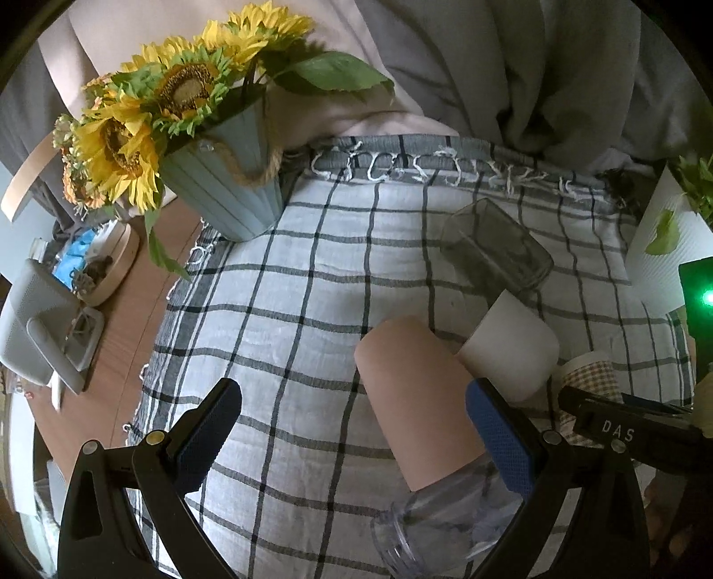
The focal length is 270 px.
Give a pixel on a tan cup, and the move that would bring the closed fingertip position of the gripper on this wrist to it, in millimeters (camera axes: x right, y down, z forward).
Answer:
[415,401], offset (36, 22, 16)

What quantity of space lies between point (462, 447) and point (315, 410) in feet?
0.42

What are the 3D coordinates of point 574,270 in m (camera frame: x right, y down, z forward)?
(0.251, -0.037, 0.234)

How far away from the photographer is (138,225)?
423mm

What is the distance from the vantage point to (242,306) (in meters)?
0.28

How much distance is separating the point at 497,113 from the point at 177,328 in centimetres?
46.3

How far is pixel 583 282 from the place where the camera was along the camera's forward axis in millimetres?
225

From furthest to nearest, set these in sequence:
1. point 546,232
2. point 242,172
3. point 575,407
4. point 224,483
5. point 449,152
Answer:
point 449,152 → point 546,232 → point 242,172 → point 224,483 → point 575,407

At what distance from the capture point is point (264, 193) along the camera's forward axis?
0.936ft

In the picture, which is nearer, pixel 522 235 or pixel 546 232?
pixel 522 235

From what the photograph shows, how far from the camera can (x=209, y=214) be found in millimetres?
270

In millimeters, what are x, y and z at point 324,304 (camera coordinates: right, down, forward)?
(-27, 2, 262)

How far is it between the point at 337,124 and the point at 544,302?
1.104ft

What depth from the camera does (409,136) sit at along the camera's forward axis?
1.019ft

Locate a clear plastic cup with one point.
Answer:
[446,521]

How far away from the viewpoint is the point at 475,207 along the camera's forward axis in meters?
0.23

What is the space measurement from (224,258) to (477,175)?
0.34 meters

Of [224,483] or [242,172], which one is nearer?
[224,483]

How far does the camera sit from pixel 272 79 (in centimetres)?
23.0
